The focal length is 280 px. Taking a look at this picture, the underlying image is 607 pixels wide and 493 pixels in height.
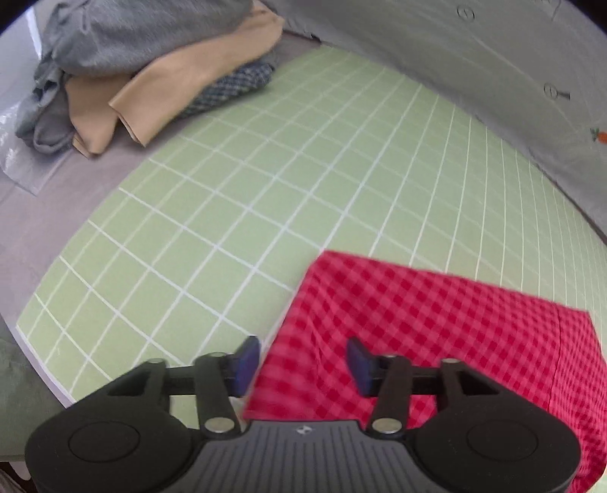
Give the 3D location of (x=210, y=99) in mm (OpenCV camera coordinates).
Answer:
(-107, -208, 273)

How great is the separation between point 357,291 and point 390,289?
27 mm

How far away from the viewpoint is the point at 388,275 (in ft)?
0.716

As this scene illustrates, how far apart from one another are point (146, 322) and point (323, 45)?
1.845 ft

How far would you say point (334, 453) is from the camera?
0.170 ft

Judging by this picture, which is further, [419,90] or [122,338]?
[419,90]

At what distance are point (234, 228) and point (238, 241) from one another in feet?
0.044

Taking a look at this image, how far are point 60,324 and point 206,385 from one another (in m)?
0.202

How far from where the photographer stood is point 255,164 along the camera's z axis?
0.263m

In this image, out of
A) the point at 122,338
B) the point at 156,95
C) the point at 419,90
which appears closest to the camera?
the point at 122,338

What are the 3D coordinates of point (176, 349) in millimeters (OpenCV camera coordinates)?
(-91, 52, 188)

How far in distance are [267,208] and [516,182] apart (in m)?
0.402

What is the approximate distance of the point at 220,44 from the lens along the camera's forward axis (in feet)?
0.773

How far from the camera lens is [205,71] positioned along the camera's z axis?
240mm

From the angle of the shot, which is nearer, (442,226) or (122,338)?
(122,338)

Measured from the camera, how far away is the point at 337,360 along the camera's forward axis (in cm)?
19.5

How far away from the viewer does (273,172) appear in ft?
0.859

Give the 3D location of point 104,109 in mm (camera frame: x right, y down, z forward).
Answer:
(-223, -191, 219)

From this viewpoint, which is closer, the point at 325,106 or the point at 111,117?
the point at 111,117

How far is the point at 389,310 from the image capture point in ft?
0.686

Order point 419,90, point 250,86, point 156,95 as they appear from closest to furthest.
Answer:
point 156,95
point 250,86
point 419,90

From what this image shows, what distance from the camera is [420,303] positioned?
0.212 m

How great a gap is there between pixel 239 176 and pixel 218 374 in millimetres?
214
